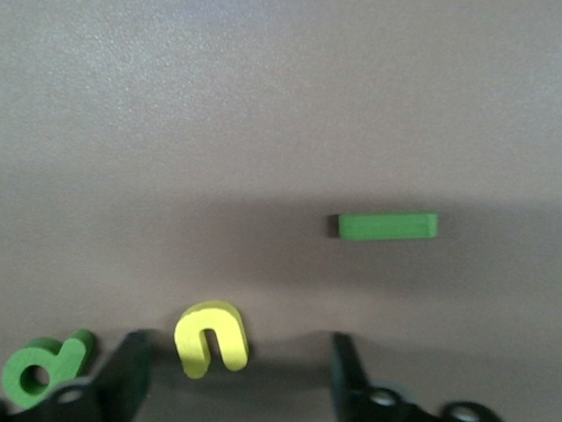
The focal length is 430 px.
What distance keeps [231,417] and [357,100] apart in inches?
4.84

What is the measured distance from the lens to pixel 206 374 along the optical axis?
0.514ft

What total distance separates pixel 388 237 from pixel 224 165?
0.06m

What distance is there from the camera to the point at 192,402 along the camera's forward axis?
15.8 cm

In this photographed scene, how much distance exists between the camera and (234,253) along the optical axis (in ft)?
0.49

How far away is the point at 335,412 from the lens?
0.14m

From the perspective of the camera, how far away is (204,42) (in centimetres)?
14.1

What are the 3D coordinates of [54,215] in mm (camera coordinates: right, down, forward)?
(-80, 2, 149)

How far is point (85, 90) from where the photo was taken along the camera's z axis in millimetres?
143

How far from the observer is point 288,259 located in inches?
5.94

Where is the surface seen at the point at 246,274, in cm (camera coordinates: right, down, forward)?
(-1.2, 2.3, 15.2)

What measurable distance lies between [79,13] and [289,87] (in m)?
0.07

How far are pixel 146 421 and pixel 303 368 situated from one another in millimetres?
63

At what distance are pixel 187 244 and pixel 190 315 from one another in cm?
2.5

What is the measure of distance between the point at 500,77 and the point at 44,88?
0.15 m

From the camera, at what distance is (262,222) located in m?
0.15

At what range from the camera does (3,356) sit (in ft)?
0.51

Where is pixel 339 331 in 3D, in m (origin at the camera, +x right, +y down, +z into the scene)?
(0.021, 0.043, 0.155)
